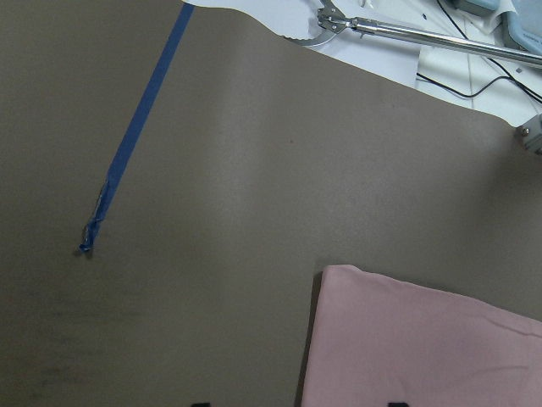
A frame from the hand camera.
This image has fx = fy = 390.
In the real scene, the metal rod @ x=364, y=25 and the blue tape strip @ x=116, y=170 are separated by 0.434 m, point to point.
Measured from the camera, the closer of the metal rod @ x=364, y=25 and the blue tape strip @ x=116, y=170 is the blue tape strip.
